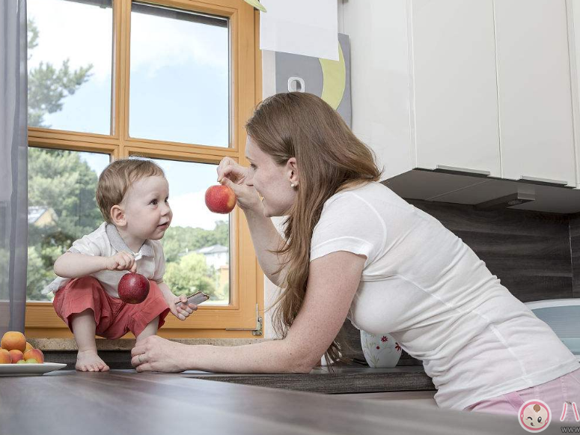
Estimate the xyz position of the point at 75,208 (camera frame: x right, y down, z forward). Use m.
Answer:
(-0.68, -0.03, 2.09)

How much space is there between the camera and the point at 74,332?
1605 millimetres

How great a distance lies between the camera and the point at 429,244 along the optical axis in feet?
3.86

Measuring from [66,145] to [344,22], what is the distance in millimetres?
1123

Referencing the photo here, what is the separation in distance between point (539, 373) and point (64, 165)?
157cm

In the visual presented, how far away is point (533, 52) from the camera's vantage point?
92.1 inches

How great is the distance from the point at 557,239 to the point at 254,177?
72.9 inches

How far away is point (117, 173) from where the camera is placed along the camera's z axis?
1.73 meters

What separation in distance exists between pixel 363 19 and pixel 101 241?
4.21 feet

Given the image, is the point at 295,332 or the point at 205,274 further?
the point at 205,274

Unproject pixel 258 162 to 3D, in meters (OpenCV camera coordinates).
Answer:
(-0.07, -0.12, 1.38)

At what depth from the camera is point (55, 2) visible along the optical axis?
220cm

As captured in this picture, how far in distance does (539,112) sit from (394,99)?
21.7 inches

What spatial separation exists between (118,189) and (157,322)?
362 mm

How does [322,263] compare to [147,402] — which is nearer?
[147,402]

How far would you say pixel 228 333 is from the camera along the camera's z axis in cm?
223

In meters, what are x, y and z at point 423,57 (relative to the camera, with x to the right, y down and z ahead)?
(0.42, -0.51, 2.10)

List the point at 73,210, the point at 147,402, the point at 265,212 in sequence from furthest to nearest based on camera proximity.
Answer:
the point at 73,210 > the point at 265,212 > the point at 147,402

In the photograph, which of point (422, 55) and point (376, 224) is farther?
point (422, 55)

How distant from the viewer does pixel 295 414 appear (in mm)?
331

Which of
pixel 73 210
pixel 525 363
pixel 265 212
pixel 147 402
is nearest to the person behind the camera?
pixel 147 402

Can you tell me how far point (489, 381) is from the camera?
1.12 metres

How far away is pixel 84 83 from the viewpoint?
2200 millimetres
